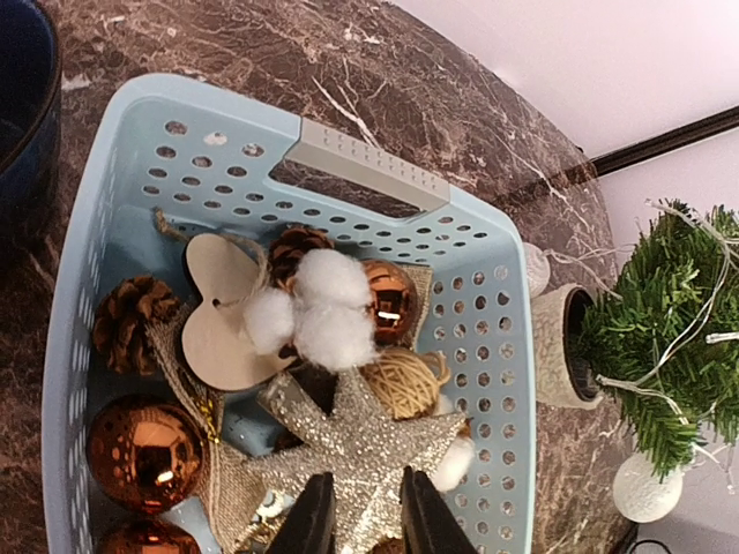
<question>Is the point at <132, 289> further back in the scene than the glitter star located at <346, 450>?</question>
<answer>Nope.</answer>
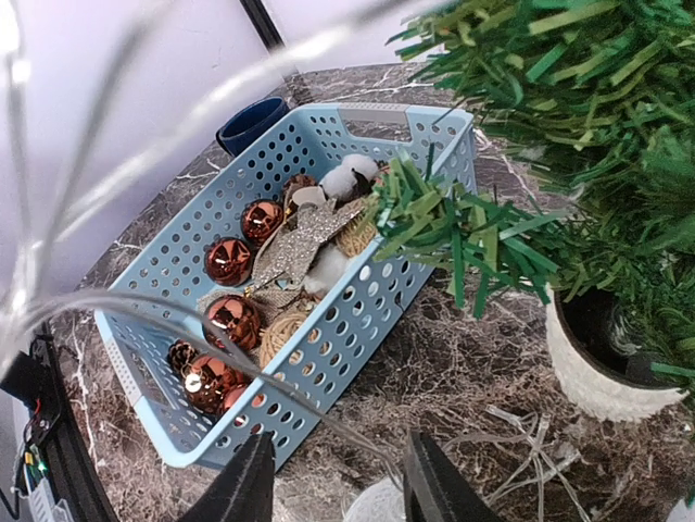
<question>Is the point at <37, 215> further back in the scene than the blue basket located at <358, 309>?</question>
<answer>Yep.</answer>
